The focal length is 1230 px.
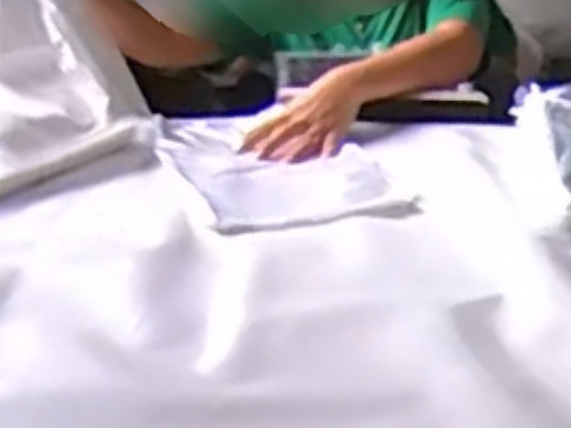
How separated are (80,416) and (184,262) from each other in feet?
0.810

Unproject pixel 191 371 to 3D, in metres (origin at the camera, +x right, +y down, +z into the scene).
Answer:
(-0.066, 0.113, 0.913)

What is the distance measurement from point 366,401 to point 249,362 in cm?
10.0

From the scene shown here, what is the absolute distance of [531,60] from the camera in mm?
2376

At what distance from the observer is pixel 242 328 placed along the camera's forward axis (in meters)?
0.970

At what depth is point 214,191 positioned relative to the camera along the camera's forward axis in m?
1.235

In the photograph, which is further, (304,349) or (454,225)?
(454,225)

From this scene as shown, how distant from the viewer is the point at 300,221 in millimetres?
1183

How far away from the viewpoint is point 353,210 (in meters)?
1.212

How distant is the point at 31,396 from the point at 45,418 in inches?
1.24

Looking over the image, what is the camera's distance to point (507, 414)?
846mm

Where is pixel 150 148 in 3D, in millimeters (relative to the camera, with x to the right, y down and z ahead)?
(-141, -70, 1333)

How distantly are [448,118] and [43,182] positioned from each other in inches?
18.09

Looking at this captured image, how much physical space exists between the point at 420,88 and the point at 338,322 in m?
0.548

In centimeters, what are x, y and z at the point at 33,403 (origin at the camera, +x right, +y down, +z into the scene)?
(-17.0, 12.8, 87.8)

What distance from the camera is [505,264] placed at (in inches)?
41.98

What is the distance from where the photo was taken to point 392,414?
84.9 centimetres

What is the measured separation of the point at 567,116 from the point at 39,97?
0.572 metres

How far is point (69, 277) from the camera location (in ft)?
3.487
